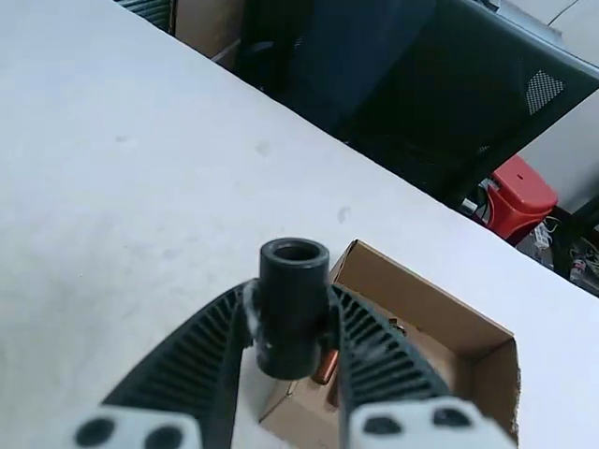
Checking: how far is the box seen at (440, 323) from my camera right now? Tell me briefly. From the lens, the box seen at (440, 323) is about 36.6cm away.
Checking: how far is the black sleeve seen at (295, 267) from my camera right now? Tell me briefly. From the lens, the black sleeve seen at (295, 267) is about 11.4cm away.
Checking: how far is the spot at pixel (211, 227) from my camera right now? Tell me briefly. From the lens, the spot at pixel (211, 227) is about 36.3cm away.
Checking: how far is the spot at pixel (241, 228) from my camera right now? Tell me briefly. From the lens, the spot at pixel (241, 228) is about 37.6cm away.
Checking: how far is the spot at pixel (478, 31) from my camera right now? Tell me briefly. From the lens, the spot at pixel (478, 31) is about 51.6cm away.
